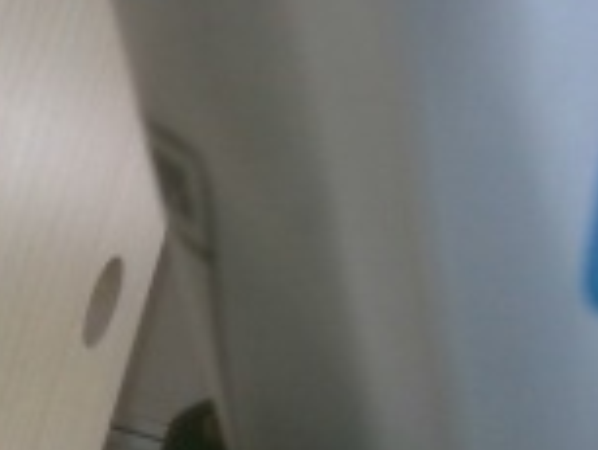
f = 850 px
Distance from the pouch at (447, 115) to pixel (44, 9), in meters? 0.299
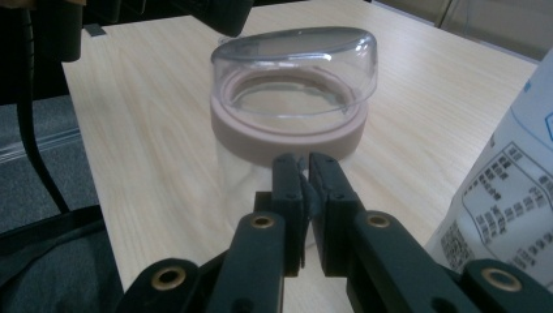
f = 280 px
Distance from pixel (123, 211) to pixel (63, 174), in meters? 1.096
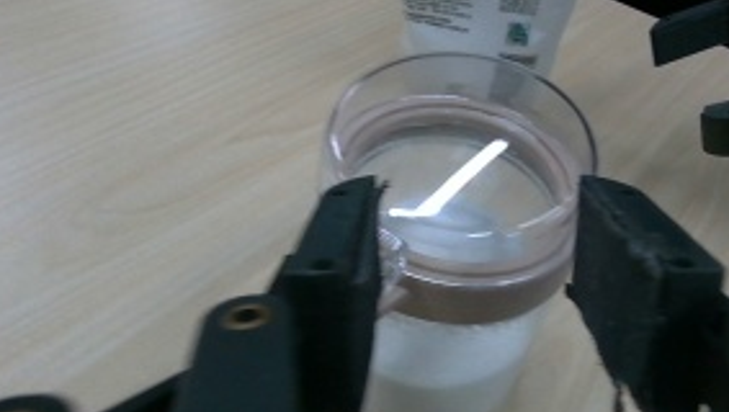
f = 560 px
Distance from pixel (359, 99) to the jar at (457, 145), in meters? 0.036
